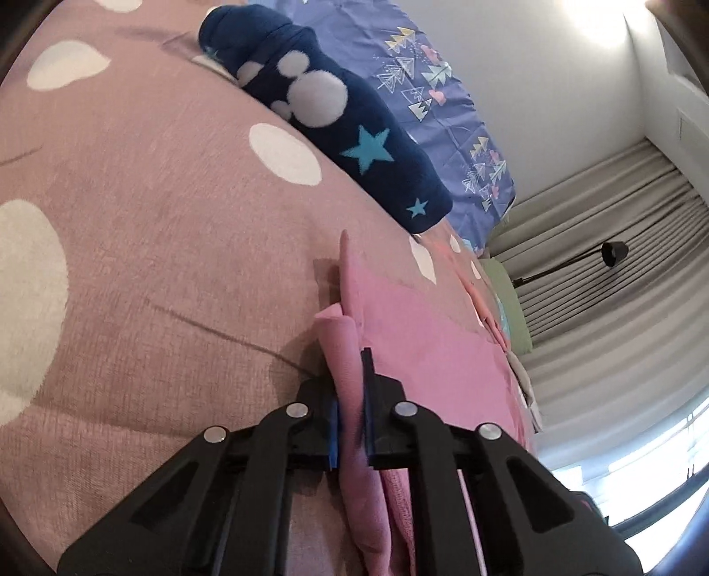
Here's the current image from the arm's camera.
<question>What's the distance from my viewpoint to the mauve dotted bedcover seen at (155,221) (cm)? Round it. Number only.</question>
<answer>8</answer>
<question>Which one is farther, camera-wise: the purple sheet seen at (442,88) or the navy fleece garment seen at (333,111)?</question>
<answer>purple sheet</answer>
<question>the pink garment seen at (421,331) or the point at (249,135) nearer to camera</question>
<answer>point at (249,135)</answer>
